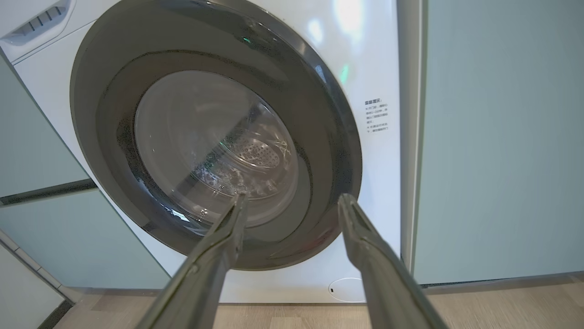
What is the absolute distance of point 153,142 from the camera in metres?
0.41

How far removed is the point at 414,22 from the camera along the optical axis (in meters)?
0.28

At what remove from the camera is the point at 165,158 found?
0.44m

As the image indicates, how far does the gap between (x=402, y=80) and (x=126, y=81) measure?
0.41 meters

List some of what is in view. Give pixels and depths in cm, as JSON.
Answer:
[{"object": "door", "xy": [214, 150], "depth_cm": 42.0}]

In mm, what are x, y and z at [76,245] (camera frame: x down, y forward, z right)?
(245, 638, -636)

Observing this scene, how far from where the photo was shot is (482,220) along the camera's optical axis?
41.7 cm

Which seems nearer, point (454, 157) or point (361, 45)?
point (361, 45)

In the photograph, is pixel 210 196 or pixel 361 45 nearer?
pixel 361 45

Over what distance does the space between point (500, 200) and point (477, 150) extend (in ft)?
0.41

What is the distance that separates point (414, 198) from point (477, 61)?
0.766ft

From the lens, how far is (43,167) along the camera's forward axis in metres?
0.48

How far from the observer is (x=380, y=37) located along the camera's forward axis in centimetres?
28.7

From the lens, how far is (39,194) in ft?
1.80

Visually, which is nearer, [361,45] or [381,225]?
[361,45]

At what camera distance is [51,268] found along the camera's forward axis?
749 millimetres

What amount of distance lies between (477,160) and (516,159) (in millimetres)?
63

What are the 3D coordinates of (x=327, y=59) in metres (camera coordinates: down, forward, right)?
(-0.139, 0.303, 0.050)
